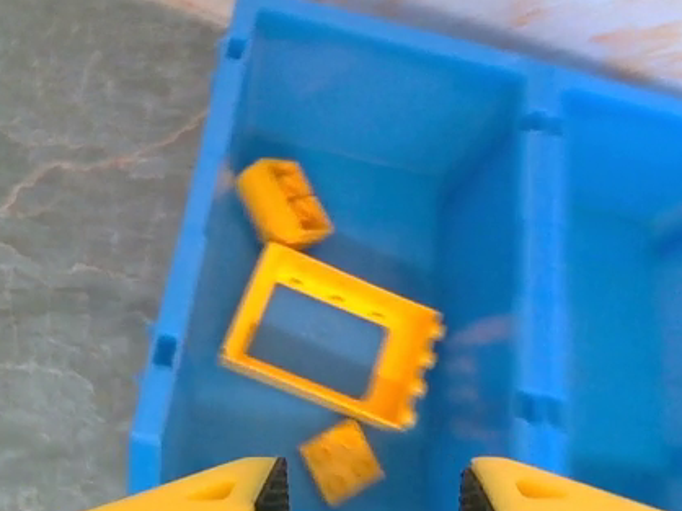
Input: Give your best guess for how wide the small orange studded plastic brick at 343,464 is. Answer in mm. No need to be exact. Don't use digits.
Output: Thirty-one millimetres.
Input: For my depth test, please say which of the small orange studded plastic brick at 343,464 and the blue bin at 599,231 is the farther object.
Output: The blue bin.
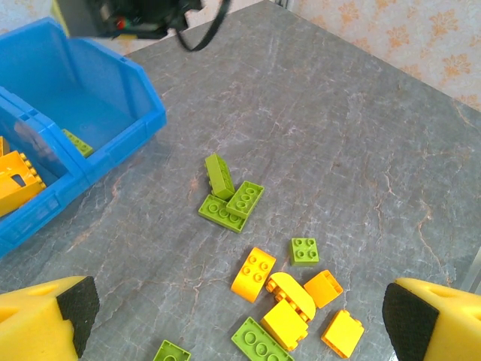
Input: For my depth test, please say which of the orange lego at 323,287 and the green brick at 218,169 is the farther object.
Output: The green brick.
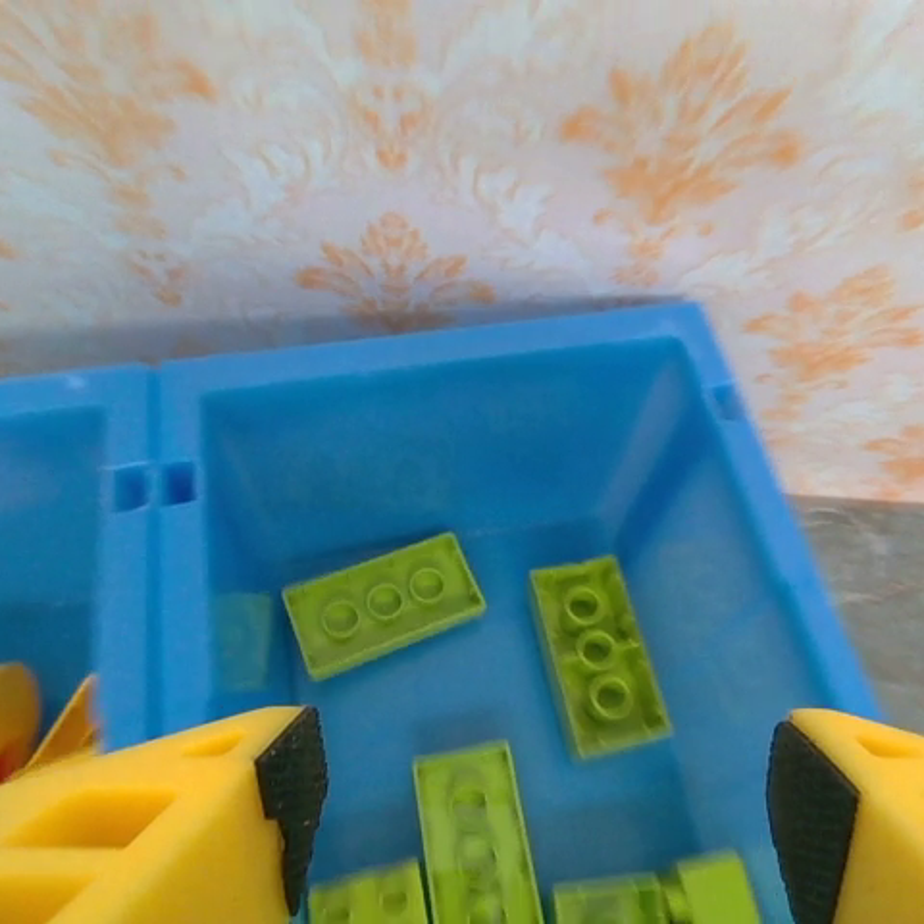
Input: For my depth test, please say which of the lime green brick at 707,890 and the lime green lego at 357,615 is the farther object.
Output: The lime green lego.
